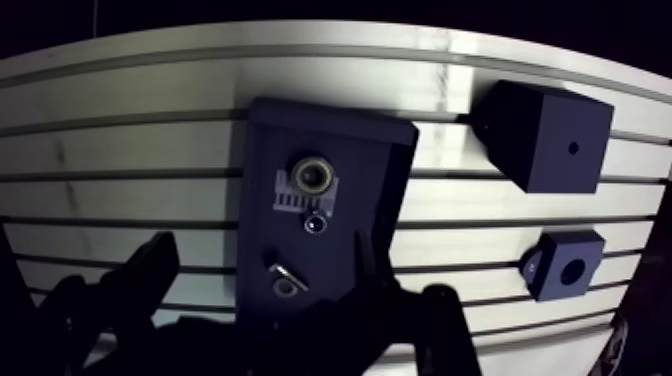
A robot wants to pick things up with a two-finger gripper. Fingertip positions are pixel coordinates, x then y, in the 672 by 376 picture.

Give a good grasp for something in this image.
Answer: [[525, 296], [550, 228]]

